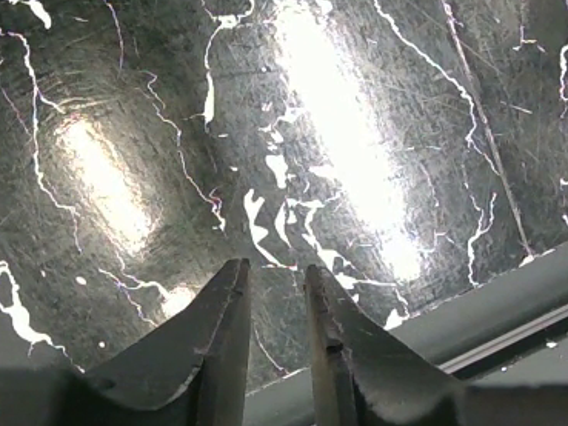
**Question:** What is the depth value of the spot at pixel <371, 379>, in cm?
**Answer:** The spot at pixel <371, 379> has a depth from the camera of 7.8 cm.

**Question:** Estimate the camera's range to the spot at pixel <111, 160>. Measure in cm.
**Answer:** In camera coordinates, the spot at pixel <111, 160> has a depth of 23.6 cm.

**Question:** Tell me the distance from the viewpoint to the spot at pixel <163, 397>. Measure in cm.
**Answer:** The depth of the spot at pixel <163, 397> is 6.7 cm.

**Question:** Distance, the spot at pixel <371, 379> to the spot at pixel <111, 160>, in cm?
**Answer:** The Euclidean distance from the spot at pixel <371, 379> to the spot at pixel <111, 160> measures 18.1 cm.

**Question:** Say whether the spot at pixel <379, 59> is located less than 14 cm from the camera that shot this. Reply YES or NO.
**Answer:** NO

